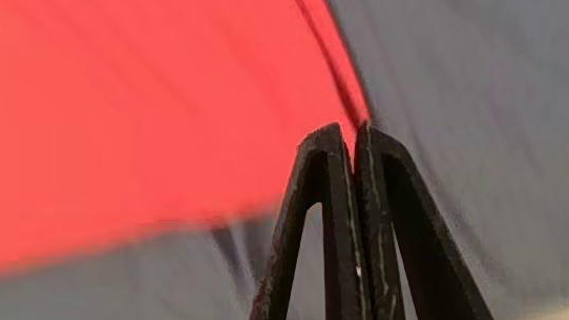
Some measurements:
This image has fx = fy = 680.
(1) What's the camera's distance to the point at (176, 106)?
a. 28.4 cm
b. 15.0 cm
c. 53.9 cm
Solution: a
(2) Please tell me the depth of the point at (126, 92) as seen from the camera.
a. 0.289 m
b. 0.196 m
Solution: a
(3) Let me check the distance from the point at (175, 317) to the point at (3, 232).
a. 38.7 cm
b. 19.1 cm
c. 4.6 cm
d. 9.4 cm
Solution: d
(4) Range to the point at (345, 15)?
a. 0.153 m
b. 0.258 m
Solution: b
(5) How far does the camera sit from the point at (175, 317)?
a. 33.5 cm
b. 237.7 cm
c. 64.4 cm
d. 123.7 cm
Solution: a
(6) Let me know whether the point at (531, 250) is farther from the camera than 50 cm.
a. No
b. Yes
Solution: a
